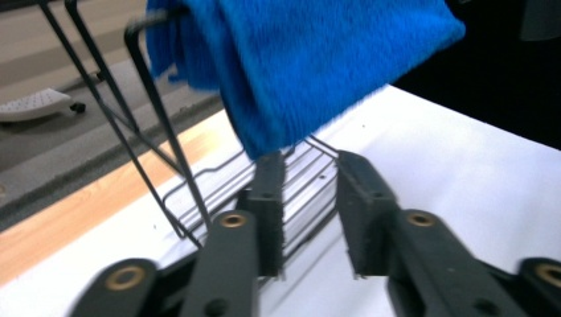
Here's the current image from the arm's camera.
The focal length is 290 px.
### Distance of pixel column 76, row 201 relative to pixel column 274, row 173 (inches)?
15.8 in

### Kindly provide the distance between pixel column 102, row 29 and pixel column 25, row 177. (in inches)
27.5 in

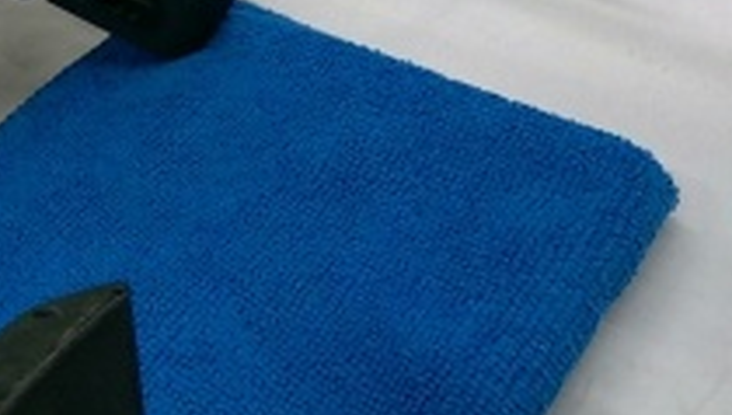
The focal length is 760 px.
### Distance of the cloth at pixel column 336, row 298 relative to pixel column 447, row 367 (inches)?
1.1 in

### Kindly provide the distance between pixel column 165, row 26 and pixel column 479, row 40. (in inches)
3.2 in

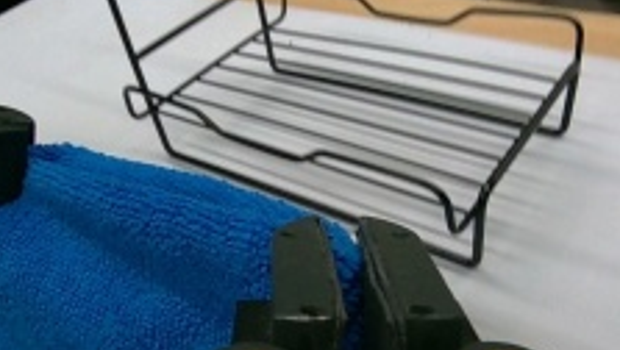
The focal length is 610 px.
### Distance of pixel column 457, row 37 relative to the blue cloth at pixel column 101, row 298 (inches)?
13.5 in

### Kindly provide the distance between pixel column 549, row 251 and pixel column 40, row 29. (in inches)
19.5 in

